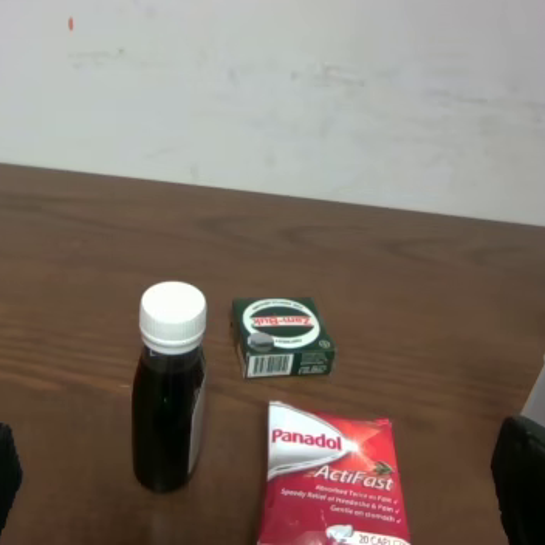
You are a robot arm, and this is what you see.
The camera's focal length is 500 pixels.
To land on the packet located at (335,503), should the bottle move up or down on screen?
down

When the bottle is moved to the packet, does it go right or left in the photo?
right

